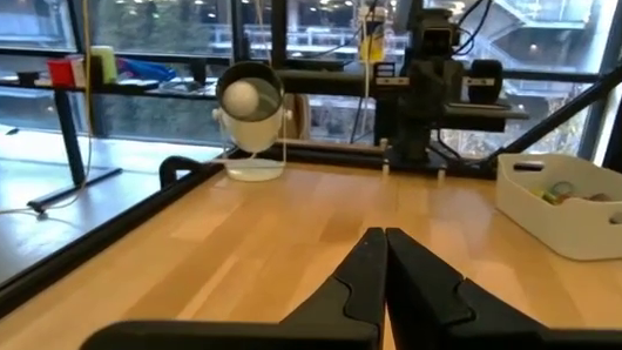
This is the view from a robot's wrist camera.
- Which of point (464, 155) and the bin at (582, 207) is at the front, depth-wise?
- The bin at (582, 207).
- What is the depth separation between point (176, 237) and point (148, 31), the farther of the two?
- 2764 mm.
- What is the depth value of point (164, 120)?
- 3655 mm.
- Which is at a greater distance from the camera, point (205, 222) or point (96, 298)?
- Point (205, 222).
